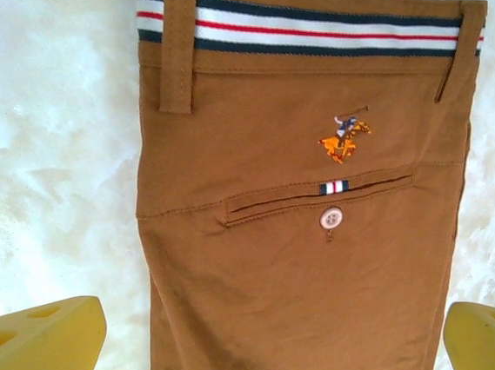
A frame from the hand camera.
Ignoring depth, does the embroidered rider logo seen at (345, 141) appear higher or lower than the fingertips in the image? higher
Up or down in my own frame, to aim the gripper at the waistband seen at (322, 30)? up
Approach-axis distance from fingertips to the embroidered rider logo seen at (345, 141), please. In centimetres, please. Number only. 11.8
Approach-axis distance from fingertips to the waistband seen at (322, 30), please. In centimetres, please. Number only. 10.9
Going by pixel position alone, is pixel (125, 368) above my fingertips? no
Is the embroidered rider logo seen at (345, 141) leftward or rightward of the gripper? right
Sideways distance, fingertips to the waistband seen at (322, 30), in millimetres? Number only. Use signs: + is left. -22
